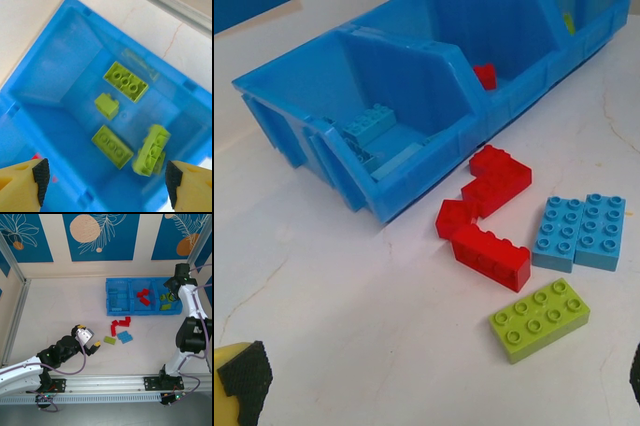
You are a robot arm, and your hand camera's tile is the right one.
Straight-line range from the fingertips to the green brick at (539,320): 17 cm.
